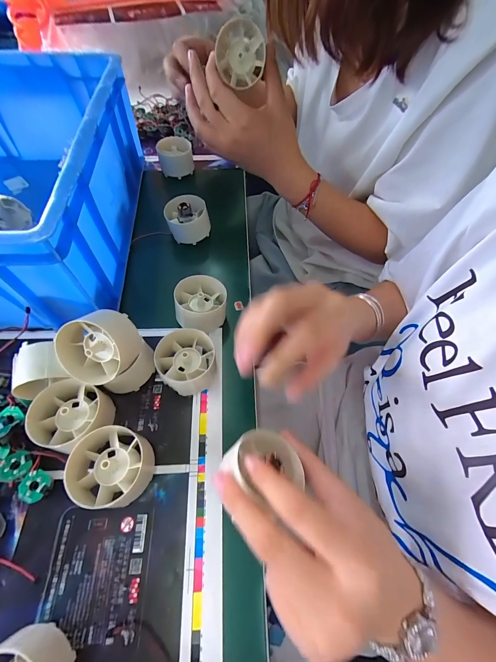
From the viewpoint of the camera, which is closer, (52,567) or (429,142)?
(52,567)

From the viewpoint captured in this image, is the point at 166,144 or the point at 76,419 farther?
the point at 166,144

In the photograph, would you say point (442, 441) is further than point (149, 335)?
No

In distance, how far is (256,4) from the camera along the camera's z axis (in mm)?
591

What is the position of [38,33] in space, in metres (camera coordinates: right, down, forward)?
(-0.360, -0.510, 0.468)

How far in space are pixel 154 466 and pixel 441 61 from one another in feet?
1.429

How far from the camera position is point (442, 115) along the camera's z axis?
273 millimetres

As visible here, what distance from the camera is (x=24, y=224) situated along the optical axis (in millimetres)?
330

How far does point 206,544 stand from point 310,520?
99mm

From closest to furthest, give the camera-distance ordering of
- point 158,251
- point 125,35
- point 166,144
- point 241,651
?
point 241,651, point 158,251, point 166,144, point 125,35

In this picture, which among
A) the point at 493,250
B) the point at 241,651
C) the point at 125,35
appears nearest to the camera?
the point at 241,651

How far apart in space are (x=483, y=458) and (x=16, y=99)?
25.54 inches

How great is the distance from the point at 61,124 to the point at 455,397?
58.9 centimetres

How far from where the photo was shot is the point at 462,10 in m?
0.229

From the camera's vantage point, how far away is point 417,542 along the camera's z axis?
236mm

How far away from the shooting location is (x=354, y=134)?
1.224ft

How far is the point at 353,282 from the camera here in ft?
1.676

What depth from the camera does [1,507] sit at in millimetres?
204

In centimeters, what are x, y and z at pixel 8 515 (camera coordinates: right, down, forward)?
(-17.8, 13.7, 20.3)

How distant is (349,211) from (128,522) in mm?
407

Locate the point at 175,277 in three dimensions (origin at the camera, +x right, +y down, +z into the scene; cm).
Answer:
(-10.2, -7.5, 38.3)

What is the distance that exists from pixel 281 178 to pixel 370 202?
0.136m

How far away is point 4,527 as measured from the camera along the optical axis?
0.198m
